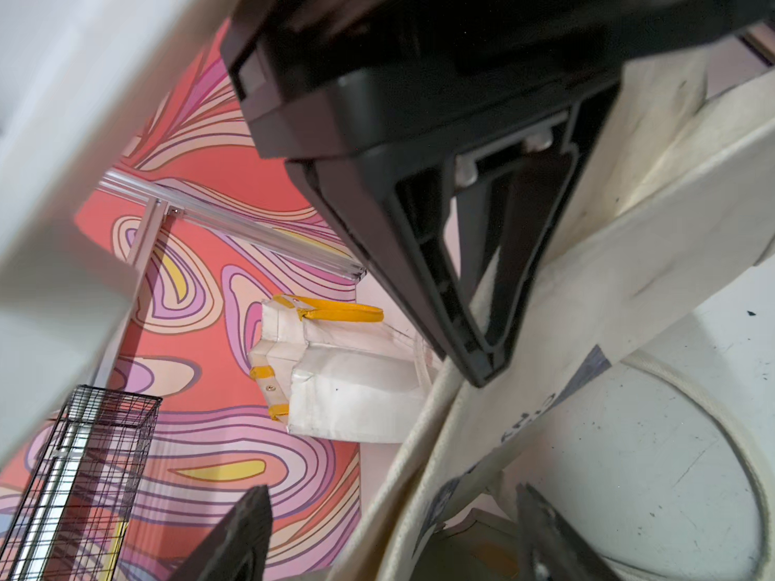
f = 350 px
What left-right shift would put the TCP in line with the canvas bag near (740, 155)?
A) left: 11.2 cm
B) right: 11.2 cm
B)
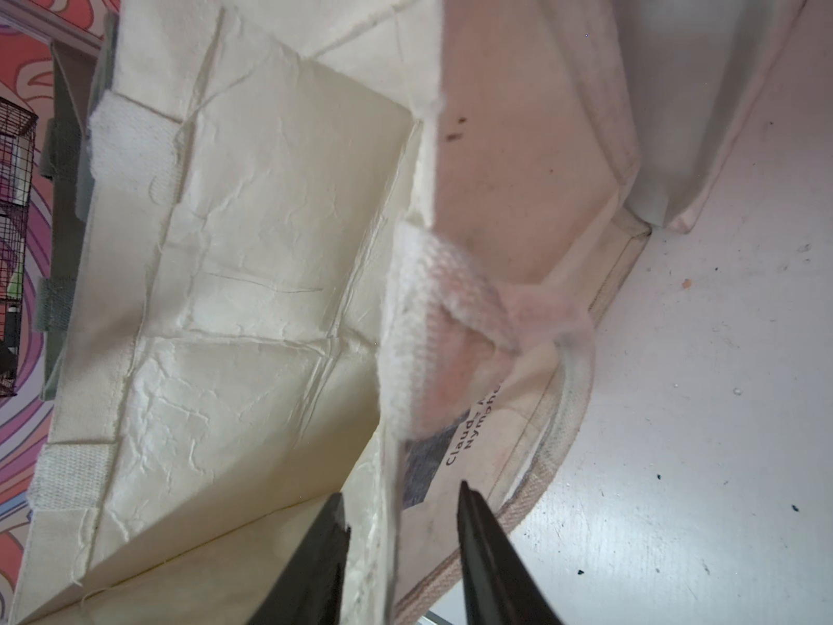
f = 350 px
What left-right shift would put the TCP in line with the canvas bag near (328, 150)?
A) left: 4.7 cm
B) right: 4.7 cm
A)
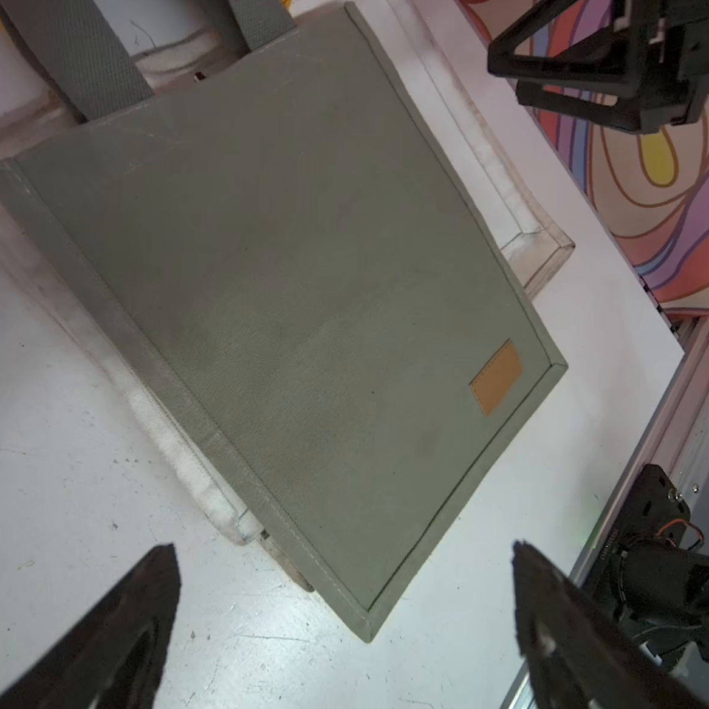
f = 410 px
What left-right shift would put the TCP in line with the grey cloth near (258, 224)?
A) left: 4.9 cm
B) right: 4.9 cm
A)
